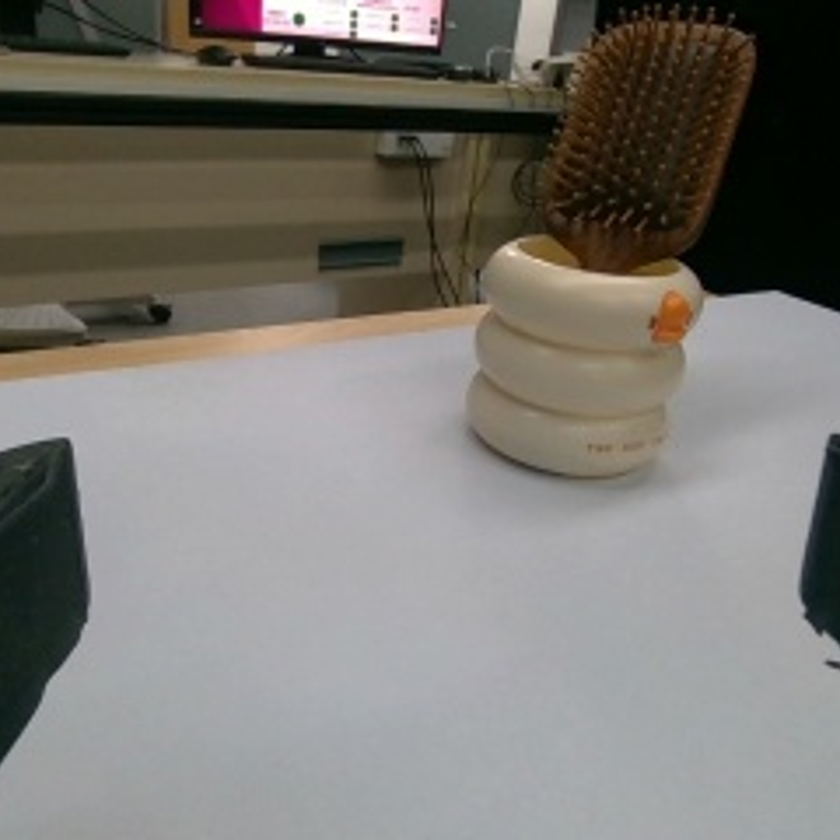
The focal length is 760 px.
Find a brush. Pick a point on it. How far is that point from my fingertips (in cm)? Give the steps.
Where the fingertips would meet: pixel (426, 471), depth: about 11.4 cm
Brush: pixel (663, 78), depth: about 35.9 cm
Forward = object depth - fingertip depth = 35.9 - 11.4 = 24.5 cm
Right of the fingertips: about 13.4 cm
Down from the fingertips: about -17.0 cm
Distance = sqrt(forward^2 + right^2 + down^2) = sqrt(24.5^2 + 13.4^2 + (-17.0)^2) = 32.7 cm
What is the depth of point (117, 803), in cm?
19.7
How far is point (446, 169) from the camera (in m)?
1.693
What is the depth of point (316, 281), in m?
1.694
